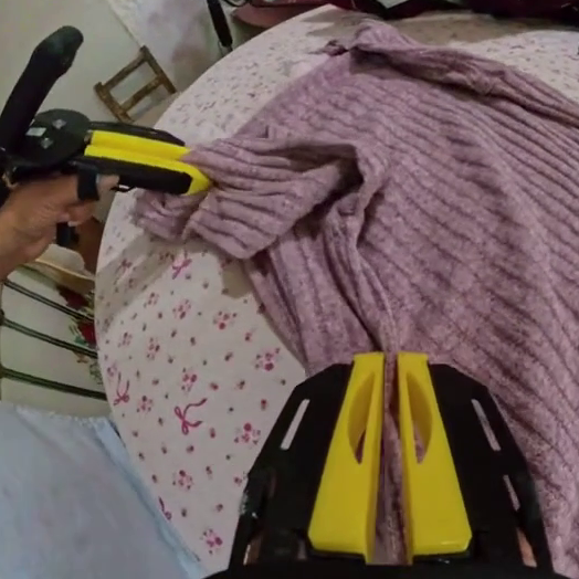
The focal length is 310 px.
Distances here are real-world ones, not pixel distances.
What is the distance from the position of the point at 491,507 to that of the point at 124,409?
1.006ft

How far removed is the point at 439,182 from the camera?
22.0 centimetres

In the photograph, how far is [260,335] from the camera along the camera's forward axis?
0.231m

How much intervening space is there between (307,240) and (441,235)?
99 mm

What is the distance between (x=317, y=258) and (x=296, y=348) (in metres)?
0.068

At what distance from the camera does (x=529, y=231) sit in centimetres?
16.6

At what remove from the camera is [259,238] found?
249mm

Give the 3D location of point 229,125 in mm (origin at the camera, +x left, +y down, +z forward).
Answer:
(94, -227, 420)

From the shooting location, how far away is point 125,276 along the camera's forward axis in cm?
35.4

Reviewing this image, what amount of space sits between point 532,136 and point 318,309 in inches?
10.01

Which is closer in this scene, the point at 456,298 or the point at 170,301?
the point at 456,298

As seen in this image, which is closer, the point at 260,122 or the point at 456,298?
the point at 456,298

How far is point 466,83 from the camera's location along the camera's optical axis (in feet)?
0.850

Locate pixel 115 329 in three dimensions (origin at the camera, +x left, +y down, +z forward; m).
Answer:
(0.191, 0.034, 0.321)

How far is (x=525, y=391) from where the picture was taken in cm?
12.6

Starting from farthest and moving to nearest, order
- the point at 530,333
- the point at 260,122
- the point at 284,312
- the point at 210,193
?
the point at 260,122
the point at 210,193
the point at 284,312
the point at 530,333

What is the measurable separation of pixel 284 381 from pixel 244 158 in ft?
0.640

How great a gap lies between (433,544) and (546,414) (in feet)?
0.423

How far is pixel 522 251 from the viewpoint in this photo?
0.162 meters

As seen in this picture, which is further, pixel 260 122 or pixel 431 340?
pixel 260 122

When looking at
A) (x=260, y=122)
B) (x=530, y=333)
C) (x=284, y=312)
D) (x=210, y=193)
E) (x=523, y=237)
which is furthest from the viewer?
(x=260, y=122)

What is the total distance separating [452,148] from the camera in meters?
0.233

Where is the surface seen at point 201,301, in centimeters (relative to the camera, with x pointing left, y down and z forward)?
(7.7, 0.8, 27.6)
